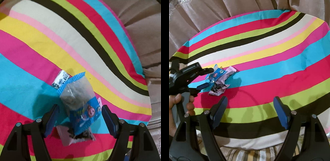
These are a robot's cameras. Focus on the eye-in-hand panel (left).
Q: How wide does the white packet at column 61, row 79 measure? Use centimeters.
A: Best guess: 1.6 cm.
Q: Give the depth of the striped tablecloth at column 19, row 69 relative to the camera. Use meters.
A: It's roughly 0.089 m from the lens.
